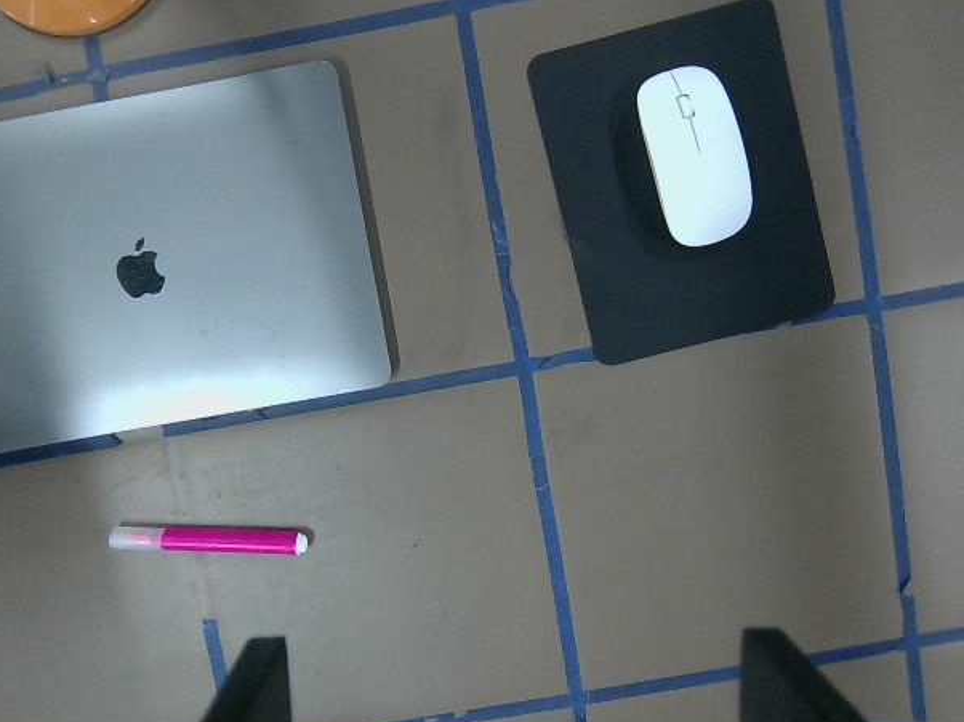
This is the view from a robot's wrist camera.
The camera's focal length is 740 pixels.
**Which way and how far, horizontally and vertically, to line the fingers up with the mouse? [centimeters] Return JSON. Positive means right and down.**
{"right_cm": 13.1, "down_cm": -20.1}

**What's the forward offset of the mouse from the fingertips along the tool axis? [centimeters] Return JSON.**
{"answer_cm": 32.3}

